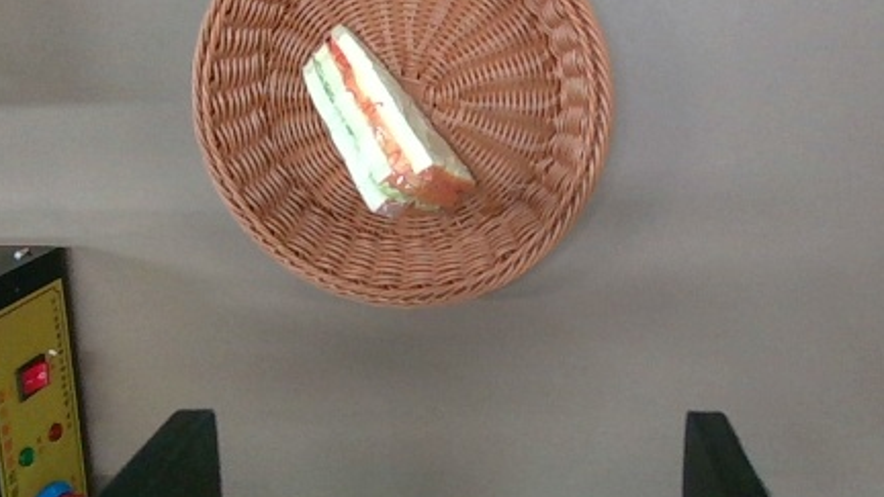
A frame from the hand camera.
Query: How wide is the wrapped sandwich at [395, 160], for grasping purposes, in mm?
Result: approximately 56 millimeters
